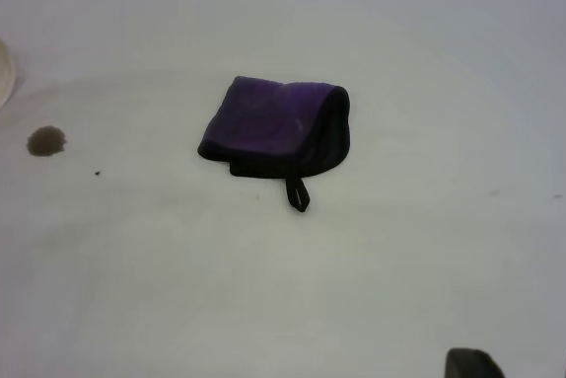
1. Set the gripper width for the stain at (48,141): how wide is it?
Around 36mm
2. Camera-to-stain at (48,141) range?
Around 584mm
